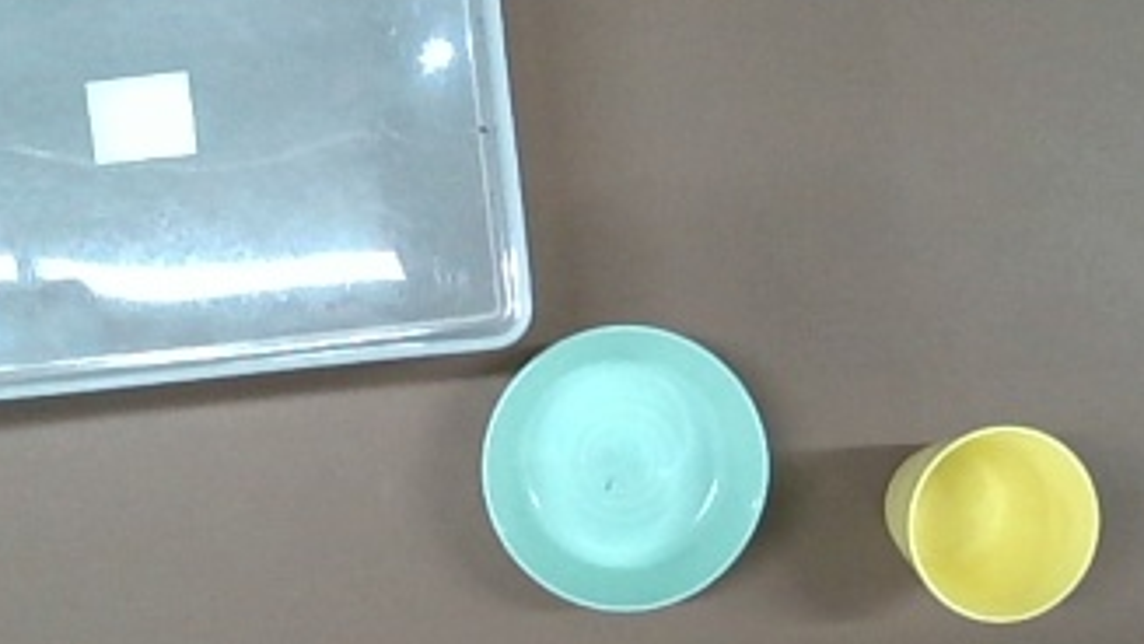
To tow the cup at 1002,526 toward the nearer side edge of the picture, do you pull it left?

no

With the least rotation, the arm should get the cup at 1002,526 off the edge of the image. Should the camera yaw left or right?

left

